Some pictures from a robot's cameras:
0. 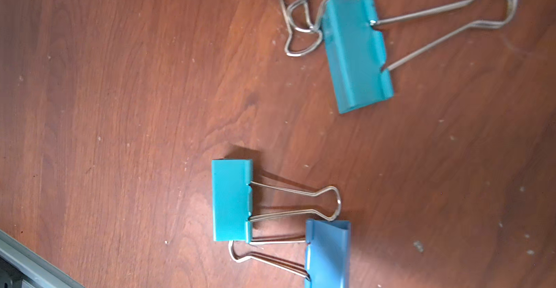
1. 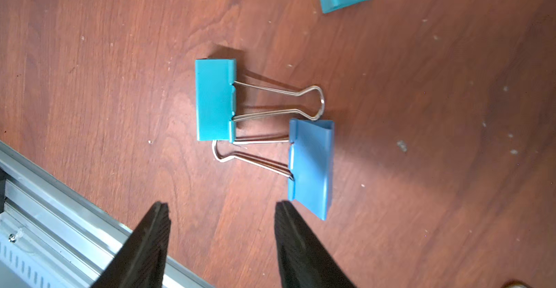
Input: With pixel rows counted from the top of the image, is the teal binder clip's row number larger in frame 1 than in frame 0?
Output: no
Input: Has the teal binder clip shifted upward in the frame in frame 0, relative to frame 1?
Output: no
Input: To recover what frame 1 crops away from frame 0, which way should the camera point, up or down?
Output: up
